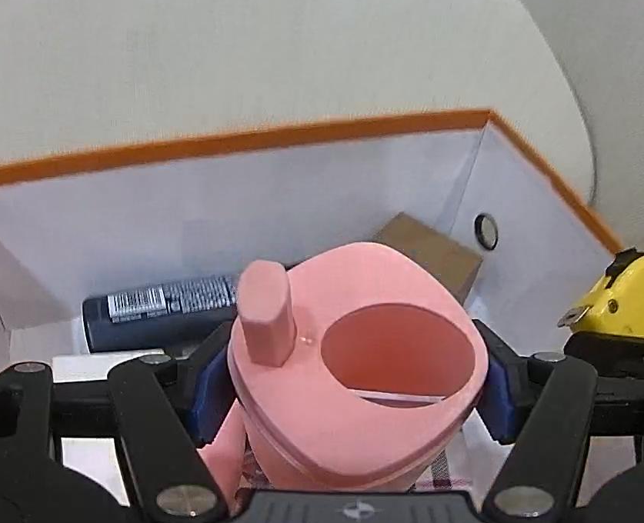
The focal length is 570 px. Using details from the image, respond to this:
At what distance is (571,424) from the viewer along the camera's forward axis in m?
0.078

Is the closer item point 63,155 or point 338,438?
point 338,438

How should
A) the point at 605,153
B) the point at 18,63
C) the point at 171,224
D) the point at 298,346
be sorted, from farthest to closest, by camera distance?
the point at 605,153
the point at 18,63
the point at 171,224
the point at 298,346

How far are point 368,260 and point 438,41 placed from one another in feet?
1.103

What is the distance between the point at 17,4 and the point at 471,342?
380mm

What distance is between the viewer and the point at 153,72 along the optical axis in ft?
1.072

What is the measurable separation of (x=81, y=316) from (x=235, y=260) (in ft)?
0.297

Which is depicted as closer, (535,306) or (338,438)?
(338,438)

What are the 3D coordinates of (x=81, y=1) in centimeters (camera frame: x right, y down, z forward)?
(-16.9, -17.4, 34.1)

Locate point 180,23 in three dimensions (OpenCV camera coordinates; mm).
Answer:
(-96, -155, 349)

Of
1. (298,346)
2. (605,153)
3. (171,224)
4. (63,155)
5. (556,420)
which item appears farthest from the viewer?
(605,153)

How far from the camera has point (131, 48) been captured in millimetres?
332

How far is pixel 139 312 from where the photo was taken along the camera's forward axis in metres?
0.270

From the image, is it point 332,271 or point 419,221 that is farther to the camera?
point 419,221

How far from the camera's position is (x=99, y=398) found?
93 mm

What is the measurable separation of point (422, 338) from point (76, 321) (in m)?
0.232

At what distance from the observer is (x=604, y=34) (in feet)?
1.335

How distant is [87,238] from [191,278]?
0.062 metres

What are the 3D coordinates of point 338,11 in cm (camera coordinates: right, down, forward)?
(1.0, -18.0, 38.9)

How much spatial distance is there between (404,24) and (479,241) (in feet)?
0.603

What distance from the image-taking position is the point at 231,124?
0.323 meters

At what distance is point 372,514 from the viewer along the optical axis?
0.205 feet

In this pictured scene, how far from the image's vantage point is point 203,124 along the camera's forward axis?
0.318 metres
